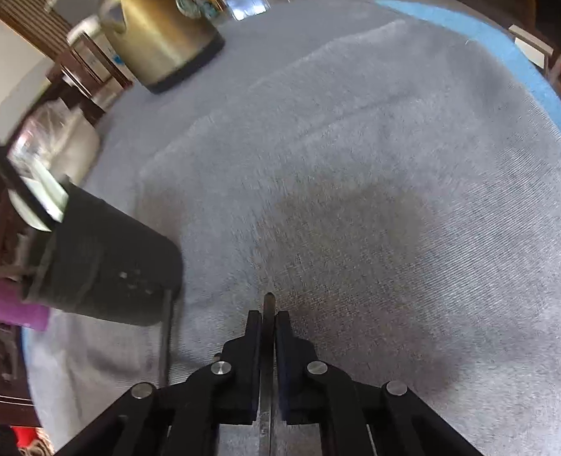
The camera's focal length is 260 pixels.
- distance from camera to point (160, 193): 21.8 centimetres
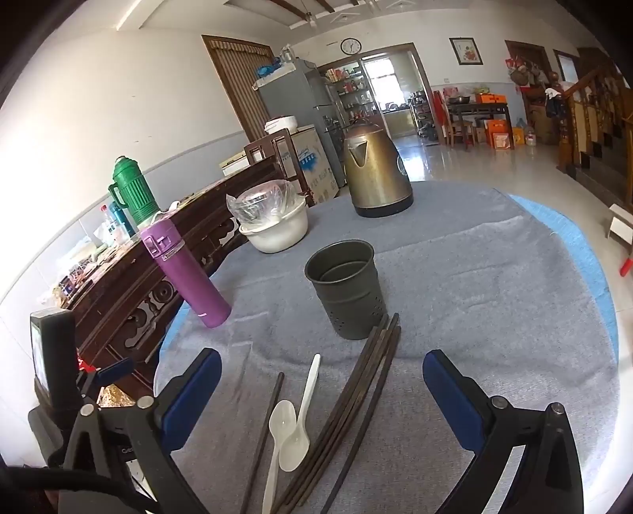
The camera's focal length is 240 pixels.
- distance from camera to point (456, 212): 45.4 centimetres
